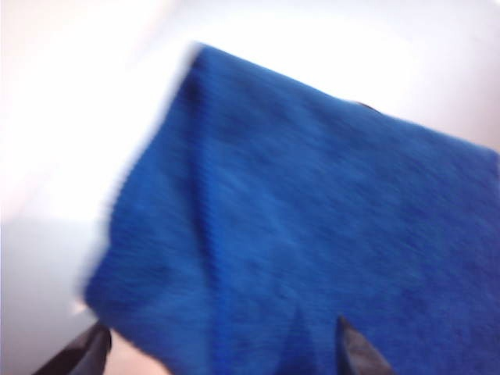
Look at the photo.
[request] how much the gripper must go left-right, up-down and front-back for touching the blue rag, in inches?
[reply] You'd move 0.7 inches right, 0.2 inches up and 2.1 inches forward.
